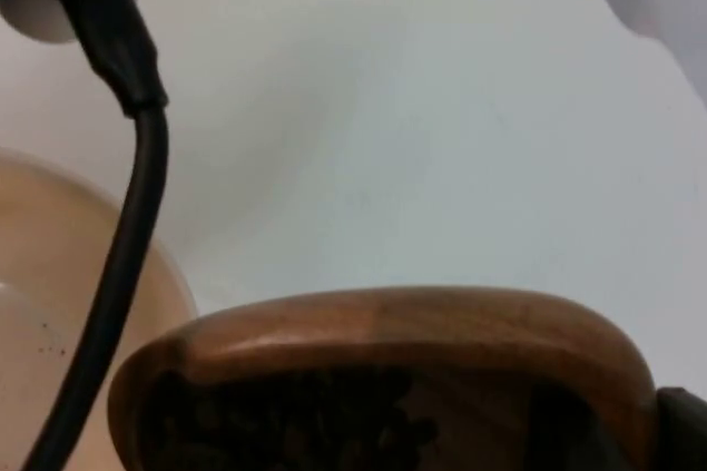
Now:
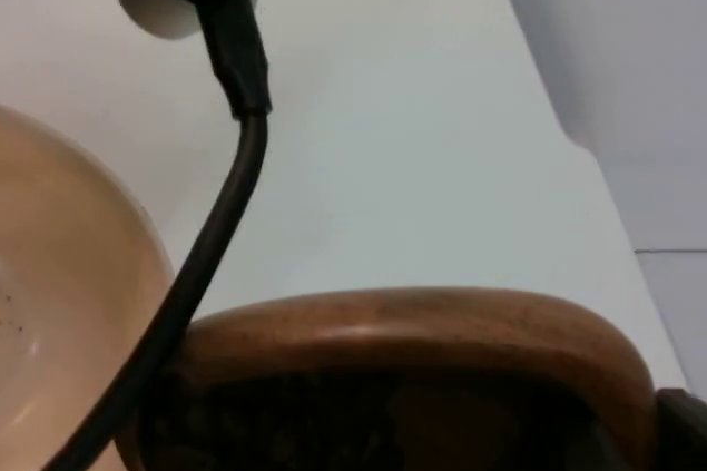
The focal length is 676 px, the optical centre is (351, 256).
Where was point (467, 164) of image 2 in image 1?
[510, 89]
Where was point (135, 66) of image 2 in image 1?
hidden
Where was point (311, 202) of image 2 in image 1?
[344, 165]
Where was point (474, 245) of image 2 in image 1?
[533, 174]
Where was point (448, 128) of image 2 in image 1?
[482, 55]
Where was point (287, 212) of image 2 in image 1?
[321, 180]
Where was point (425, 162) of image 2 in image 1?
[462, 96]
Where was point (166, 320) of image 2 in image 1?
[86, 356]
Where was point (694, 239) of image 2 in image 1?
out of view
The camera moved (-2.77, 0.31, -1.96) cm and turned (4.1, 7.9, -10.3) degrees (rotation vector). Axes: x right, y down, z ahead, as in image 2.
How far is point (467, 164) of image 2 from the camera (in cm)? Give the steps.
In image 1: (510, 89)
Lens distortion: small
Without the rotation = (510, 89) rotated by (-4.1, -7.9, 10.3) degrees = (435, 164)
Parallax in x = 435 − 467 = -32 px
Pixels from centre = 435 − 351 = 84 px
Depth = (focal length × move right − pixels from centre × move ahead) ÷ parallax = (676 × (-2.77) − 84 × (-1.96)) ÷ (-32) = (-1872.52 − (-164.64)) ÷ (-32) = -1707.88 ÷ (-32) = 53.4 cm
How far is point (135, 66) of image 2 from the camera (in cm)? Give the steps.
In image 1: hidden, so can't triangulate
Estimated depth ≈ 36.4 cm
